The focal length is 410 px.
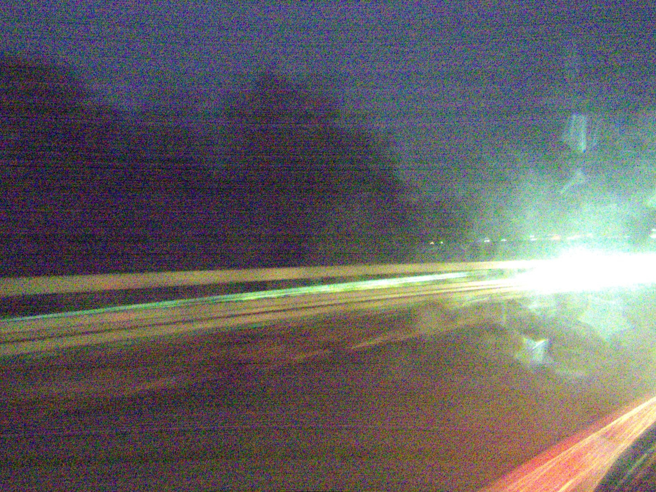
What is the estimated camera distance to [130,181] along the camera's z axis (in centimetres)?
4392

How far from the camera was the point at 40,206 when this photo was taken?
3276 cm

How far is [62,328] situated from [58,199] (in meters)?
13.7

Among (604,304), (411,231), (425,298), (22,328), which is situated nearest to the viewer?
(425,298)

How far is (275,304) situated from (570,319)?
14.8m

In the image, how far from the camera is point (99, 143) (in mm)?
28723

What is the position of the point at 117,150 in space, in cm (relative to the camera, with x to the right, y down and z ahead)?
(-1624, -711, 3090)

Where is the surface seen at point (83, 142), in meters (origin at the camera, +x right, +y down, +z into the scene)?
(-20.68, -8.42, 33.79)

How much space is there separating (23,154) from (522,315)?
3025 cm

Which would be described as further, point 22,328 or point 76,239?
point 76,239

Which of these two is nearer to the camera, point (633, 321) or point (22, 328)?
point (633, 321)

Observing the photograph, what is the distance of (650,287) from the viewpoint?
513 inches

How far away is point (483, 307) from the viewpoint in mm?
8674

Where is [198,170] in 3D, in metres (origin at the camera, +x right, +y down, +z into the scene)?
(-15.03, -8.45, 46.68)

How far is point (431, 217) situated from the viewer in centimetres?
3960

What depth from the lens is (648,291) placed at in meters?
12.7

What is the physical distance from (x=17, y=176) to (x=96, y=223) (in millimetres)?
14874

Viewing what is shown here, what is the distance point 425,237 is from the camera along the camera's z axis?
39679 millimetres

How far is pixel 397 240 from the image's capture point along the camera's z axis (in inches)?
1626

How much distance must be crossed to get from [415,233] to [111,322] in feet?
94.1

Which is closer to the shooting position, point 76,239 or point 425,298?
point 425,298

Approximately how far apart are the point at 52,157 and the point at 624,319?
31.9 meters

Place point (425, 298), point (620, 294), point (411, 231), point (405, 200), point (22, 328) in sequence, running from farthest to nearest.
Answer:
point (405, 200)
point (411, 231)
point (22, 328)
point (620, 294)
point (425, 298)
